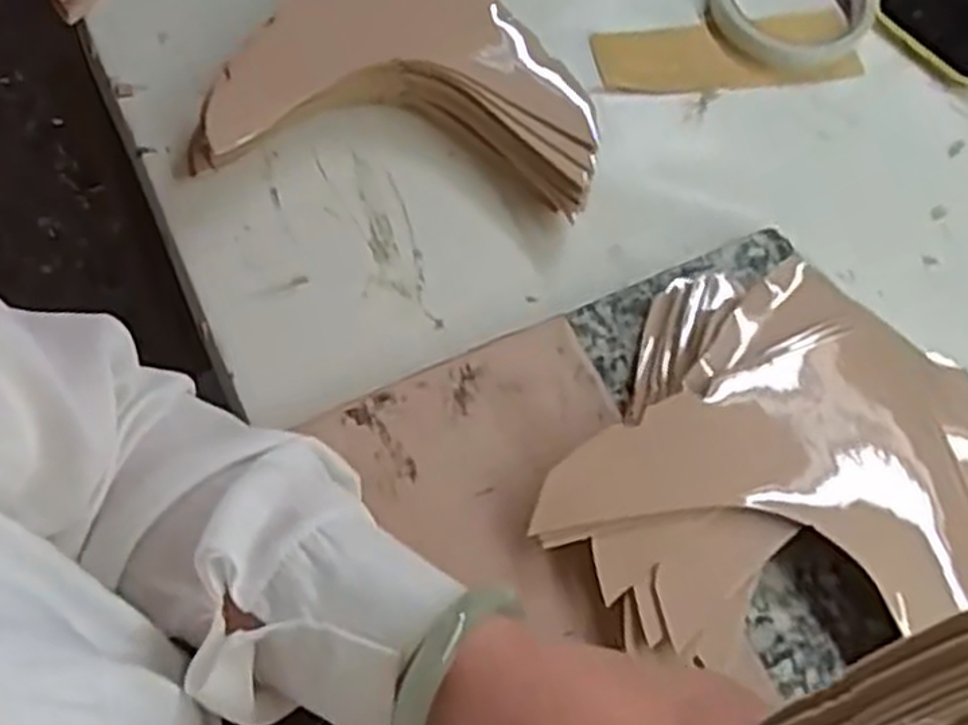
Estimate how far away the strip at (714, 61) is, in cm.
54.6
